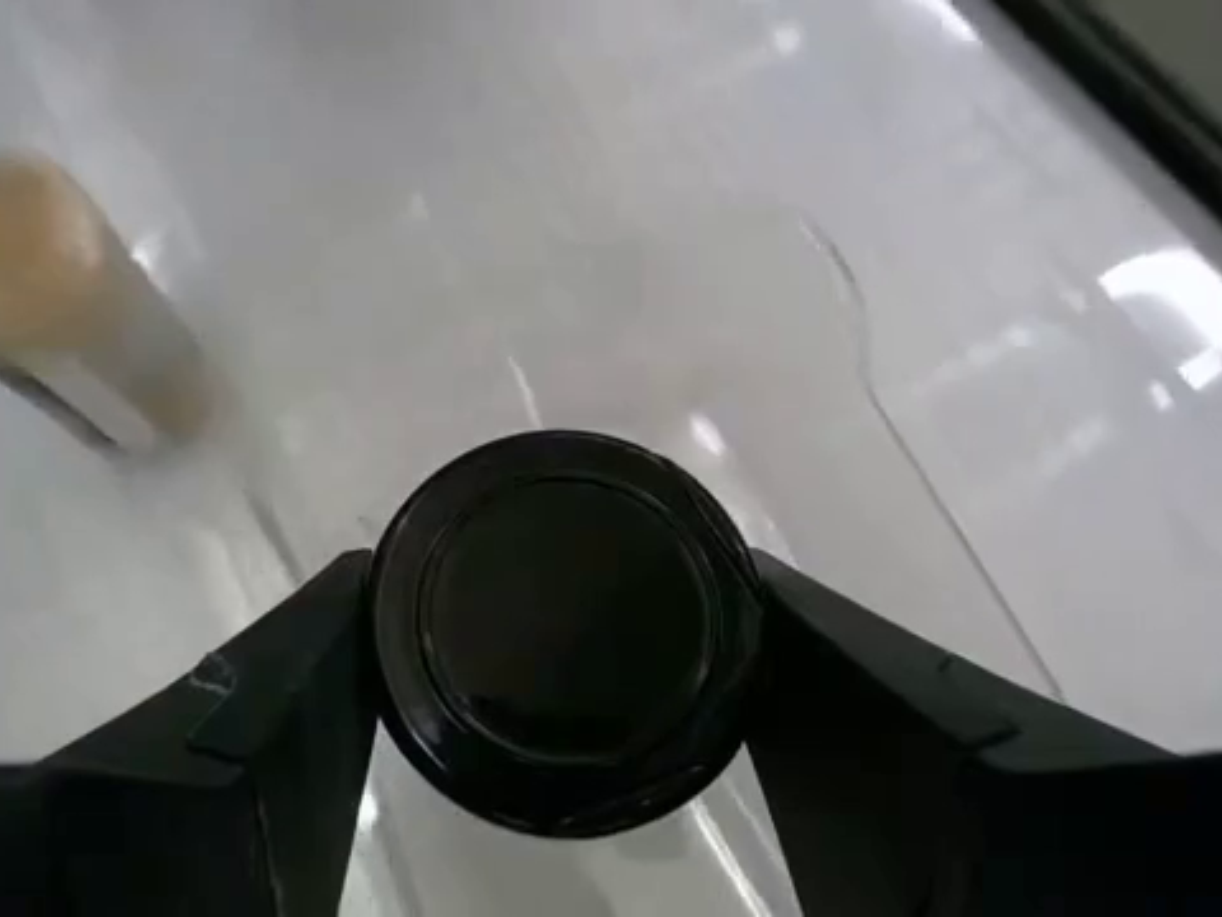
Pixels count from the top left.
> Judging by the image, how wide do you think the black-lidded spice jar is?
Roughly 4.2 centimeters.
